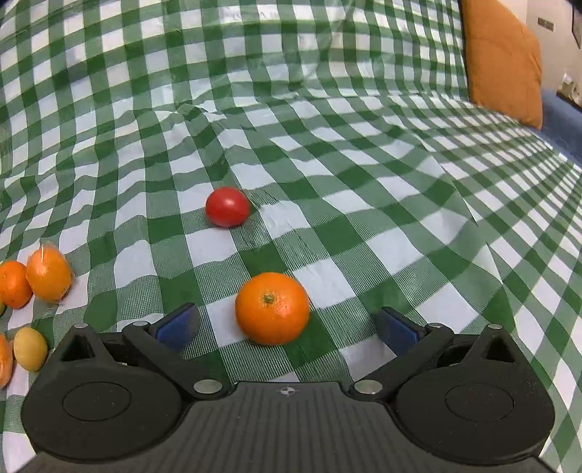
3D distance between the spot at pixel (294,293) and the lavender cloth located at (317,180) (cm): Can't see any lavender cloth
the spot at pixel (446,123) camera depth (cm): 37.2
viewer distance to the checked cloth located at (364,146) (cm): 27.9
